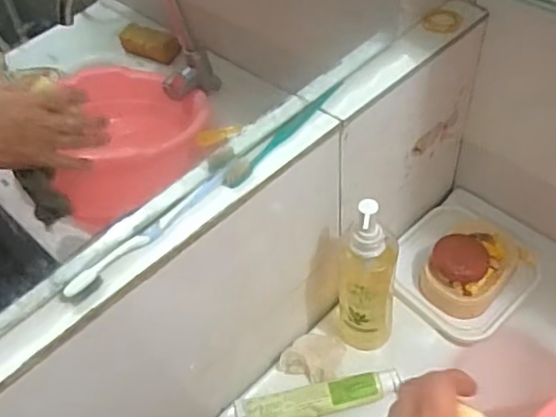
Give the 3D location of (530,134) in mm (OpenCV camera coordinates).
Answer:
(315, -92, 735)

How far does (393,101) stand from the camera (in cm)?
61.9

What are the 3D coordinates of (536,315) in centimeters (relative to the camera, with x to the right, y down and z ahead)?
(32.8, 13.6, 76.0)

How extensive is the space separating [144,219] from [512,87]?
48.4 centimetres

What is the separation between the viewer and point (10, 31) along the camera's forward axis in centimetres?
178.2

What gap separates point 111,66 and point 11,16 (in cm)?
78.4

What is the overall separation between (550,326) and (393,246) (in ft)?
0.909

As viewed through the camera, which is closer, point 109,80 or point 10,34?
point 109,80

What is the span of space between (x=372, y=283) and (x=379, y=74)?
222 mm

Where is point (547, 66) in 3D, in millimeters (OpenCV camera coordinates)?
(312, -165, 680)

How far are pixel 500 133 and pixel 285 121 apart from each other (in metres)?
0.345

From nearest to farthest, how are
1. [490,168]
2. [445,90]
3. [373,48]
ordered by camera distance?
1. [373,48]
2. [445,90]
3. [490,168]

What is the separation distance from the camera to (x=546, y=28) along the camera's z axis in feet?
2.153

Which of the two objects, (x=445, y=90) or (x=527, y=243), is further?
(x=527, y=243)

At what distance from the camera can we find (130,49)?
1132mm

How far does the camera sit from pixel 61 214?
0.860 meters

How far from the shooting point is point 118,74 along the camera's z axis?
115.0cm

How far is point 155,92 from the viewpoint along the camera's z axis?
1109 mm

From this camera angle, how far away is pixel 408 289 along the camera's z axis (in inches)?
30.67

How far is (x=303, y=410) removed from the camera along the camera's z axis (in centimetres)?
68.0

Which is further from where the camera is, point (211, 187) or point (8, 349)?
point (211, 187)

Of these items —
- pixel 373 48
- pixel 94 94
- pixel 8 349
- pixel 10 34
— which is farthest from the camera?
pixel 10 34

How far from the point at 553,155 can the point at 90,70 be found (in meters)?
0.844
